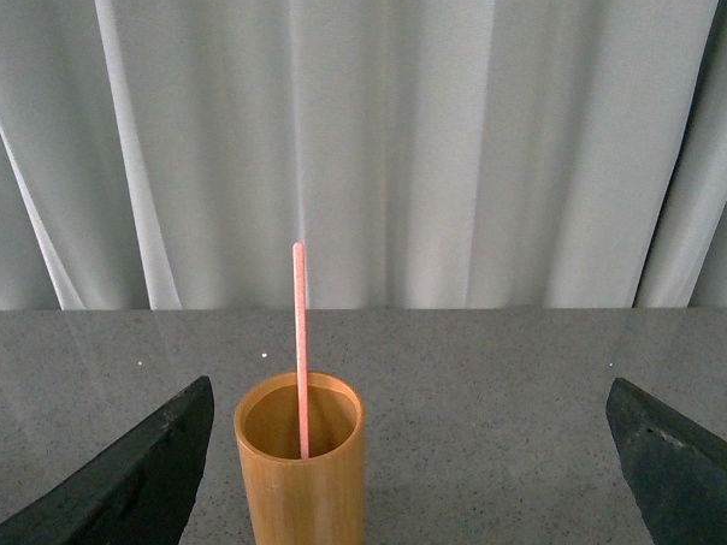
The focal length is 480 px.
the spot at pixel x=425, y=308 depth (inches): 25.4
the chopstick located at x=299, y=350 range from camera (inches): 12.7
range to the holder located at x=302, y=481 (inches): 10.6
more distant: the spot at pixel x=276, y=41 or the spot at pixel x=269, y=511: spot at pixel x=276, y=41
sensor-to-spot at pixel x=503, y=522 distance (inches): 14.5
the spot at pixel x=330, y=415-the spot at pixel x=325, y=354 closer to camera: spot at pixel x=330, y=415
